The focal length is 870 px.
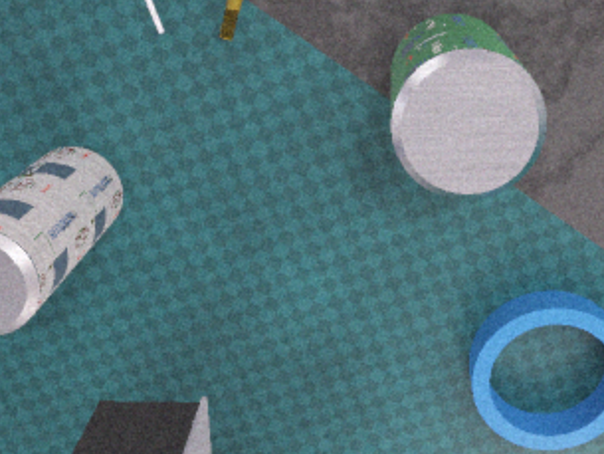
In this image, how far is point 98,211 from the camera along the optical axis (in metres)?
0.469

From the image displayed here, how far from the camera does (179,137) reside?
0.500 meters

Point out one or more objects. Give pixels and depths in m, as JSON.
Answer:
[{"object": "can", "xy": [464, 110], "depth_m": 0.354}]

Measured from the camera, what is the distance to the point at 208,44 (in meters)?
0.479

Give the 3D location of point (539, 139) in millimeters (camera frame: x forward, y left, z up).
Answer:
(357, -100, 37)

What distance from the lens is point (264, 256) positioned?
20.53 inches

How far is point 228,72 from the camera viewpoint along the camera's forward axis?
0.484 meters

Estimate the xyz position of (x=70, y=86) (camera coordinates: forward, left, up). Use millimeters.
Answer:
(495, 128, 79)

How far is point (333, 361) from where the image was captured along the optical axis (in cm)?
54.3

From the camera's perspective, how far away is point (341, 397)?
551mm

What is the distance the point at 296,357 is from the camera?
1.785 ft
